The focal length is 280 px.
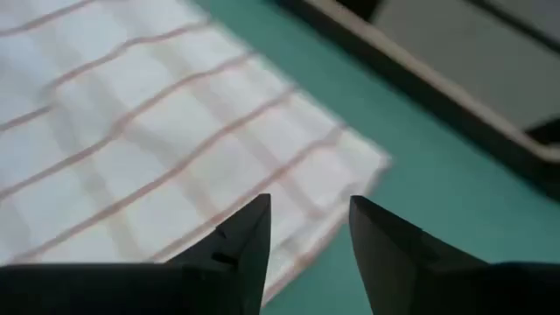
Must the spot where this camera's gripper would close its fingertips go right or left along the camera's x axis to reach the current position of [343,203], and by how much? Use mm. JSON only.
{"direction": "right", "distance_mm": 46}

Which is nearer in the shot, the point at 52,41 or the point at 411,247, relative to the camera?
the point at 411,247

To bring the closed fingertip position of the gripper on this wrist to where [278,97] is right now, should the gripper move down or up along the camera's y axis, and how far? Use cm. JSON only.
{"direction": "up", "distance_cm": 8.2}

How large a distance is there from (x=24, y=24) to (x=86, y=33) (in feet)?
0.212

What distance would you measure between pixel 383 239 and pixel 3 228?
309mm

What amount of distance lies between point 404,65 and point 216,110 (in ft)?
0.656

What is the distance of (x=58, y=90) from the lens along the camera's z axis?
0.279 meters

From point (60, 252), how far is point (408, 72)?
362mm

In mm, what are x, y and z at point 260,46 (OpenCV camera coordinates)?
(-24, -123, 310)

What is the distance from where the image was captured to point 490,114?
0.931 ft

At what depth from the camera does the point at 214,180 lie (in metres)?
0.261

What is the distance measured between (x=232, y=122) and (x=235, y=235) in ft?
0.724

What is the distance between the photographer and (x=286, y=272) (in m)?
0.239

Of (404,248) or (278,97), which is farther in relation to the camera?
(278,97)

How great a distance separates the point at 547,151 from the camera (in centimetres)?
27.8

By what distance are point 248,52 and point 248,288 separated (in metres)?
0.283

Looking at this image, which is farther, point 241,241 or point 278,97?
point 278,97

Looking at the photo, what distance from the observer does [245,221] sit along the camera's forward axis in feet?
0.260

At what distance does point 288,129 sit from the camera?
0.282 m

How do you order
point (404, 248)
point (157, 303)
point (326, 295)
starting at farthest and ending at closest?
point (326, 295)
point (404, 248)
point (157, 303)

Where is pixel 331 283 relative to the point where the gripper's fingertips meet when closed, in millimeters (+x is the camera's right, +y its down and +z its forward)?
(31, 86, 127)

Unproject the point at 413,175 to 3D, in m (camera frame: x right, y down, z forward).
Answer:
(0.127, 0.016, 0.272)

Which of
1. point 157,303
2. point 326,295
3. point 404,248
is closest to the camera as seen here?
point 157,303

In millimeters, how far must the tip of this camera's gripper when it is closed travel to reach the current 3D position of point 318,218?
153

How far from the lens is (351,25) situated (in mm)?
309

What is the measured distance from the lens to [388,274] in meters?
0.073

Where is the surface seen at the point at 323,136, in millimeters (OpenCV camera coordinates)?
(41, -22, 281)
